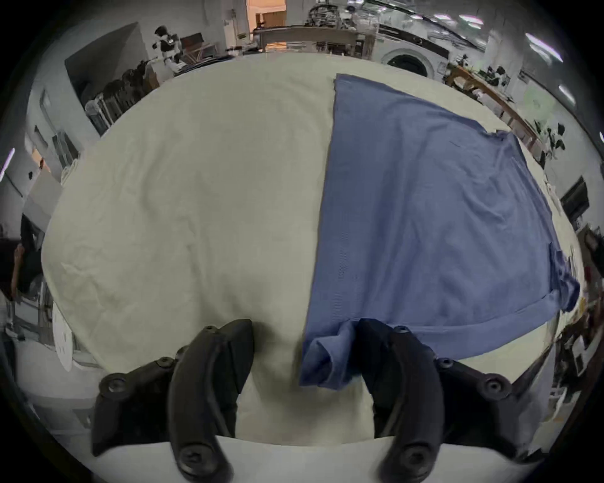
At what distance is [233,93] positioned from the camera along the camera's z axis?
239 mm

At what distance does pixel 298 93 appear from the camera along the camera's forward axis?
0.23 m

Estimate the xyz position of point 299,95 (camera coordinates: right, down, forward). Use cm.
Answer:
(-0.4, -23.7, 22.6)

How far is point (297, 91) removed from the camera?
0.763ft

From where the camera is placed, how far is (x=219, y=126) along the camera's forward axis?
0.664ft

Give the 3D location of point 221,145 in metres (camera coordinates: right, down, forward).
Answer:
(-0.106, -0.127, 0.199)

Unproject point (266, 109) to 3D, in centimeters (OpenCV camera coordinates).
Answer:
(-5.1, -18.9, 20.8)

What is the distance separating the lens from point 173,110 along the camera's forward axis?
0.755 feet

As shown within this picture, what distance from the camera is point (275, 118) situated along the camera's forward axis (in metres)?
0.20

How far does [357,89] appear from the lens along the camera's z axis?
0.771ft

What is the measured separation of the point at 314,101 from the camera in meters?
0.22

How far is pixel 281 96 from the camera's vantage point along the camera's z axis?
22.5cm
